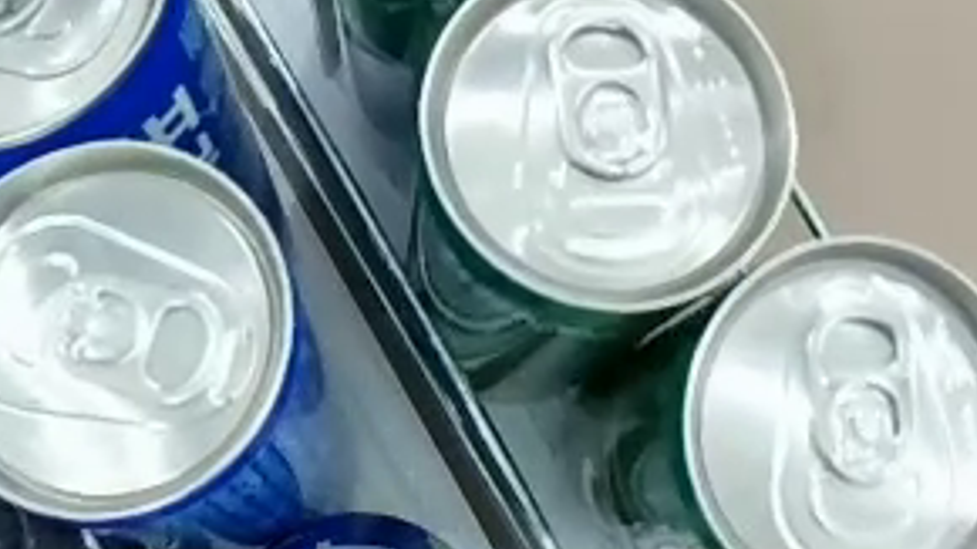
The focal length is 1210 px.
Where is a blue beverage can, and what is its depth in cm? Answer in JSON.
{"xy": [116, 338], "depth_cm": 15.9}
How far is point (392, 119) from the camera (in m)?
0.29
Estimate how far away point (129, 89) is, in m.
0.16
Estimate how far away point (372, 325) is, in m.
0.29
